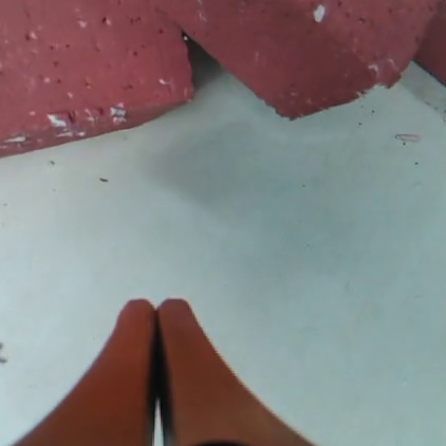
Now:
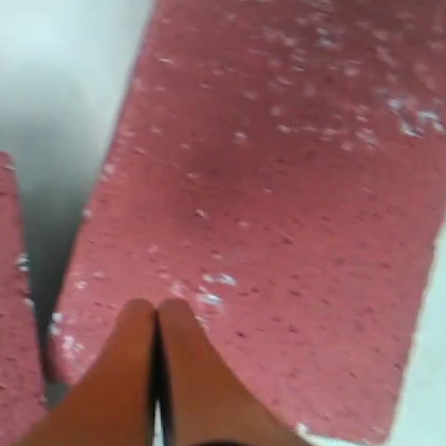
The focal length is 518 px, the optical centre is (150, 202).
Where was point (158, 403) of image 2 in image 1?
on the gripper
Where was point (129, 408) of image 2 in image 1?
on the gripper
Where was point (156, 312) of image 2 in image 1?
on the gripper
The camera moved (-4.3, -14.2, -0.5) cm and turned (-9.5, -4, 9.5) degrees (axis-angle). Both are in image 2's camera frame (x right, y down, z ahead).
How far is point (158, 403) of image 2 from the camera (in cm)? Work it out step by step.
Same point in image 1: it moves with the camera, so can't triangulate
Depth ~ 10.3 cm
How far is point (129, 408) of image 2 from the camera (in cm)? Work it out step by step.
Same point in image 1: it moves with the camera, so can't triangulate
Depth ~ 7.4 cm
